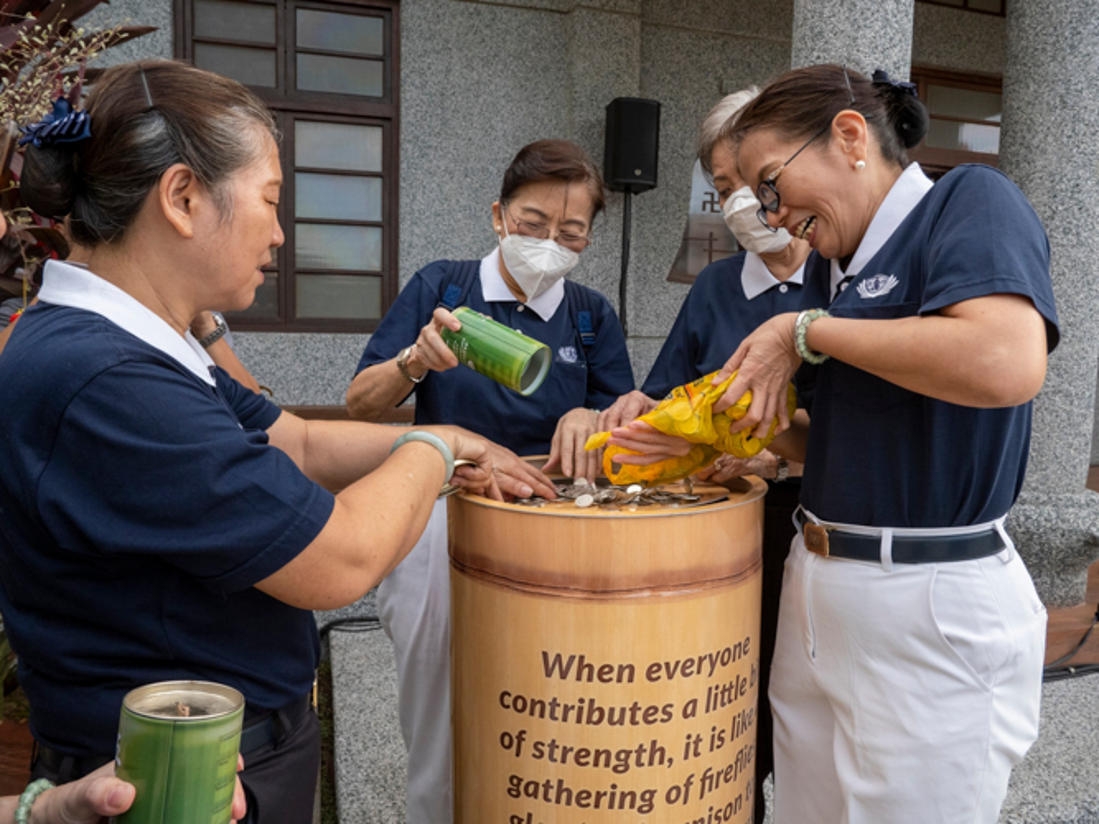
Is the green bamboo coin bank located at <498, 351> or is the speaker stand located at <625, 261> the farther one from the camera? The speaker stand
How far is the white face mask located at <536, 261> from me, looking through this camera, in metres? About 1.98 meters
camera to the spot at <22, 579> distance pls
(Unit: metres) About 1.23 meters
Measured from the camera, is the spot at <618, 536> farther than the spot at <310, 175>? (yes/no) No
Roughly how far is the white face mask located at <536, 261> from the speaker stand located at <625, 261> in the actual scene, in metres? About 1.98 meters
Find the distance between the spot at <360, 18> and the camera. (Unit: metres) About 3.65 meters
